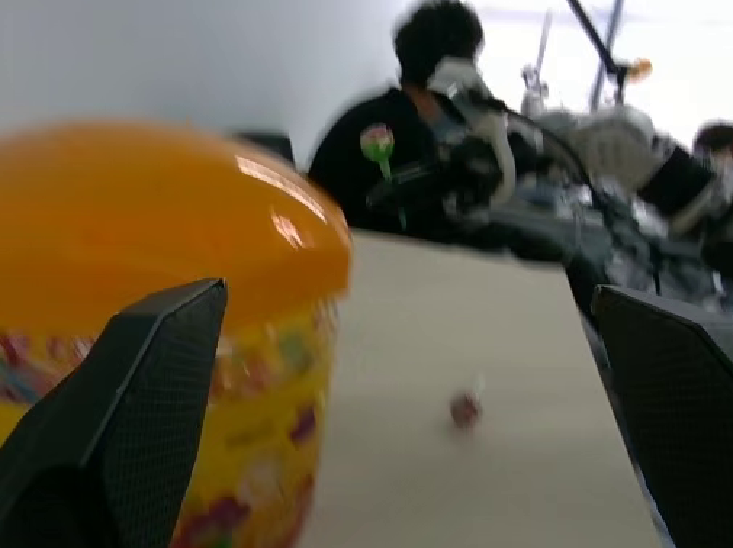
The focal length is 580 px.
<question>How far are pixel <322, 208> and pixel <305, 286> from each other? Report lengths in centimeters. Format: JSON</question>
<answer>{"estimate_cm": 3.4}</answer>
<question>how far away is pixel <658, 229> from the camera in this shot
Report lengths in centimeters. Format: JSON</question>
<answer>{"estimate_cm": 44.1}</answer>
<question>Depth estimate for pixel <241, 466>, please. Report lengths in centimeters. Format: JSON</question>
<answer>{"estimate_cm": 15.8}</answer>
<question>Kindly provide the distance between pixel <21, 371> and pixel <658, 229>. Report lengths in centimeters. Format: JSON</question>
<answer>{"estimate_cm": 44.0}</answer>
